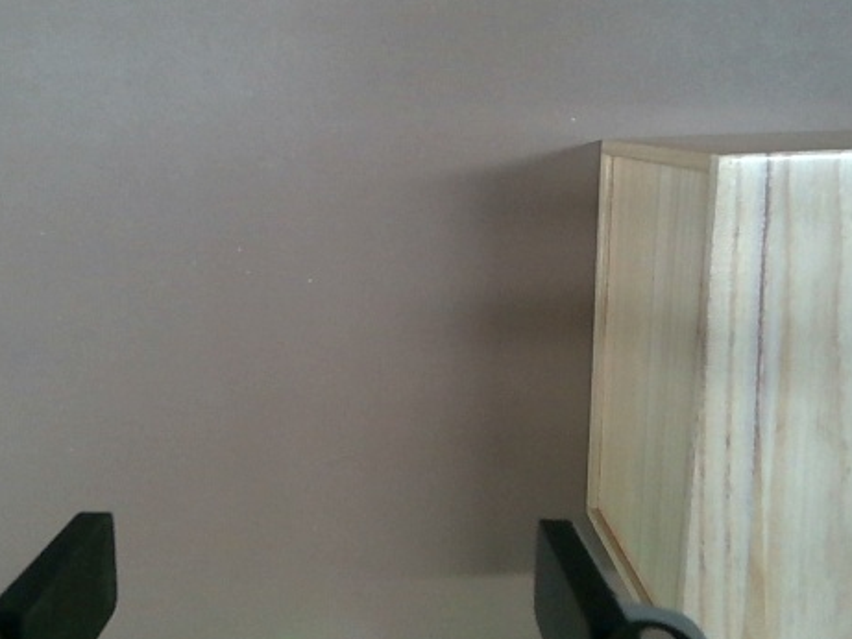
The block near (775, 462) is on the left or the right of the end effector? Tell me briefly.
Right, no doubt.
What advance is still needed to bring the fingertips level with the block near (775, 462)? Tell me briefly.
Looks like 26.2 centimetres.
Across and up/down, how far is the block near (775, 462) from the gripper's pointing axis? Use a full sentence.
Move the gripper 25.4 centimetres to the right and 6.5 centimetres down.
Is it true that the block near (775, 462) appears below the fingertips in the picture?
No.
